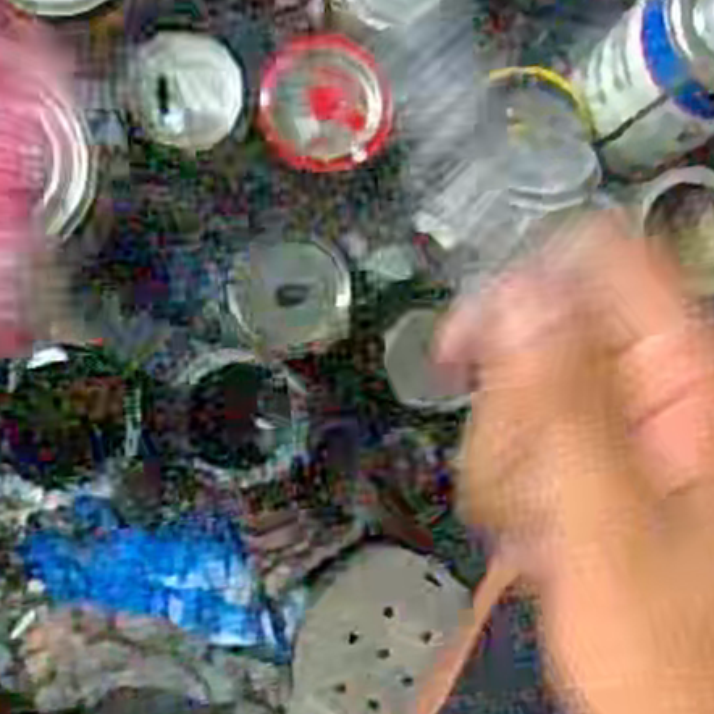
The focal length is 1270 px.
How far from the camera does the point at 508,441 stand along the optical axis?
0.27m

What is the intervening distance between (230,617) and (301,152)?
0.26m

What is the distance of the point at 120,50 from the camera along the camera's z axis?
0.67 m

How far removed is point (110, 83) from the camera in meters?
0.67

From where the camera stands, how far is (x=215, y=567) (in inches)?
28.47

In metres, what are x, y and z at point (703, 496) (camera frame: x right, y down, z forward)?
(0.071, 0.029, 0.256)

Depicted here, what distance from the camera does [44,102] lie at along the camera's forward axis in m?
0.63

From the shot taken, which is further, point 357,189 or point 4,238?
point 357,189

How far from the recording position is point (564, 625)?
26.0 centimetres

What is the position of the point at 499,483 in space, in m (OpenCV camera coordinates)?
(0.031, 0.028, 0.278)

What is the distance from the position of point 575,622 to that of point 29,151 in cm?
45.0

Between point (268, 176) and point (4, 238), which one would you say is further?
point (268, 176)

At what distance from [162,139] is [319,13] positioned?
107 mm

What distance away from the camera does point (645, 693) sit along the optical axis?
10.18 inches

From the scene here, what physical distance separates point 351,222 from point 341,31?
0.10m

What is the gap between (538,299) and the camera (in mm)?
271

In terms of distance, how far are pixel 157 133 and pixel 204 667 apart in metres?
0.30

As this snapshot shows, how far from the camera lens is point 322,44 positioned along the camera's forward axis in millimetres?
686

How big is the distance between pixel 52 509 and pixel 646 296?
51.9 cm

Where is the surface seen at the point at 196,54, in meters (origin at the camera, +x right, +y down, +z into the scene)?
(-0.084, -0.158, 0.676)
